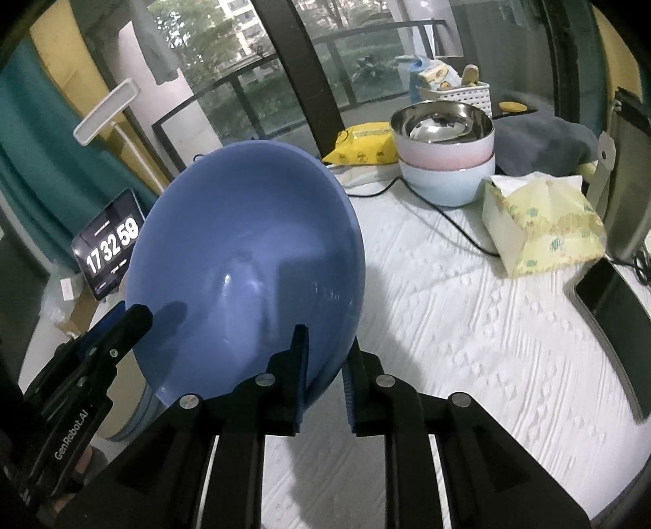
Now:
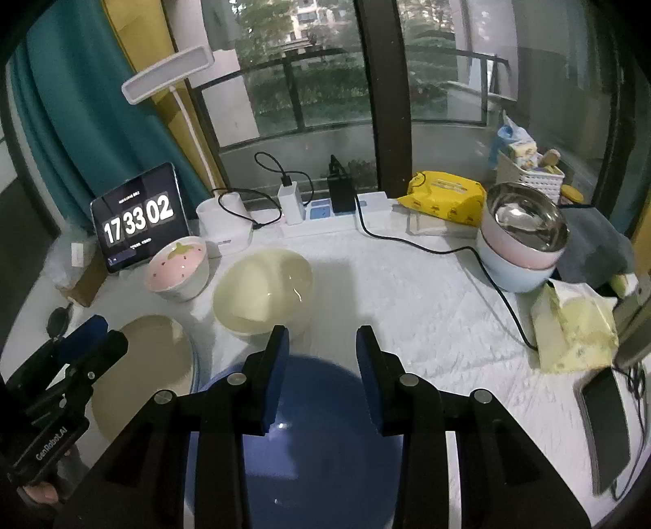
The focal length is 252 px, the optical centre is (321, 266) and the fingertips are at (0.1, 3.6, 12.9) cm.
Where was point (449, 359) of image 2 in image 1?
[391, 289]
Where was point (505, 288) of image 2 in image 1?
[446, 204]
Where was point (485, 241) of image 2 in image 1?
[403, 161]
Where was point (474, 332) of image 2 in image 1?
[418, 256]
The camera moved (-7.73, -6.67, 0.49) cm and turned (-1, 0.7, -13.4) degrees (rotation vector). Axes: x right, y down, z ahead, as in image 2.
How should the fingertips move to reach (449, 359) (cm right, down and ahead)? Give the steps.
Same point in image 1: (391, 289)
Lens distortion: too large to triangulate
Depth by eye ~ 22.7 cm
Right of the camera ~ 13.4 cm
Down from the camera ~ 9.9 cm
From the fingertips = (right, down, depth) - fingertips = (13.4, 9.9, 22.7) - (0.1, 3.6, 12.9) = (13.3, 6.3, 9.8) cm
Would the fingertips close on that exact spot? no
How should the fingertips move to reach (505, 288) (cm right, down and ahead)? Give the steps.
Same point in image 1: (446, 204)
Lens distortion: too large to triangulate
Depth by eye ~ 24.1 cm
Right of the camera ~ 22.0 cm
Down from the camera ~ 2.7 cm
From the fingertips = (right, down, depth) - fingertips = (22.0, 2.7, 24.1) - (0.1, 3.6, 12.9) = (21.9, -0.9, 11.2) cm
Would the fingertips close on that exact spot? no
